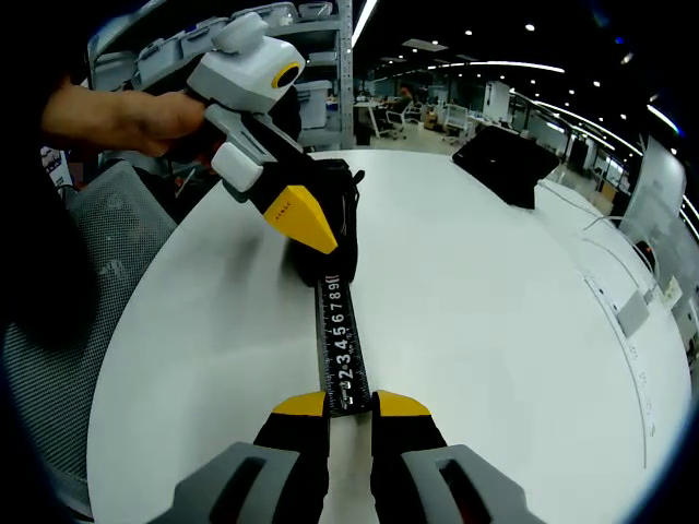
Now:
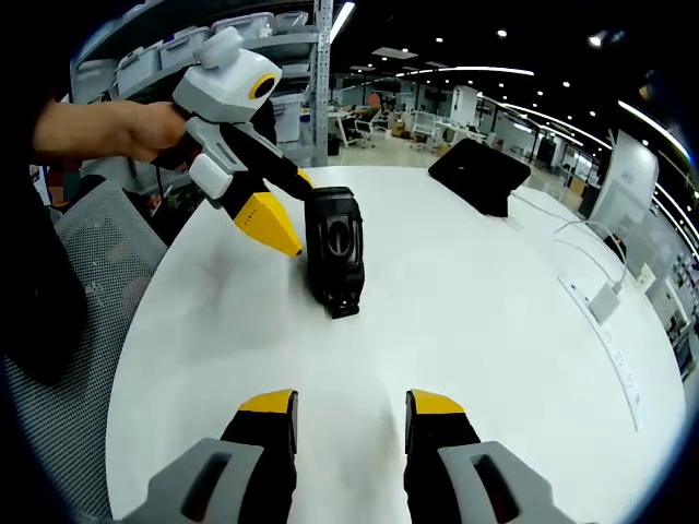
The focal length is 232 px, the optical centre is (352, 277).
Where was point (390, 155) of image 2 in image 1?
[421, 147]
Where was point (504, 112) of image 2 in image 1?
[536, 110]
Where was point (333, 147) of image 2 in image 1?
[364, 137]
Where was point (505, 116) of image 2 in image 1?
[537, 114]
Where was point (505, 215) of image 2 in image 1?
[531, 207]
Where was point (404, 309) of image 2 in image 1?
[404, 298]
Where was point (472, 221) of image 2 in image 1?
[497, 211]
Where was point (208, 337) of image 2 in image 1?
[195, 313]
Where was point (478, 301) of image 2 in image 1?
[494, 296]
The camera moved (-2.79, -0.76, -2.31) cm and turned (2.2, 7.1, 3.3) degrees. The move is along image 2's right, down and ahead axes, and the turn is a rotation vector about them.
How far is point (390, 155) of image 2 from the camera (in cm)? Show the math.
Match in image 1: (421, 147)
Lens distortion: too large to triangulate
Depth by eye ≈ 333.7 cm
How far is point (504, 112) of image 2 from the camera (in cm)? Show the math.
Match in image 1: (536, 110)
Lens distortion: too large to triangulate
Depth by eye ≈ 338.1 cm
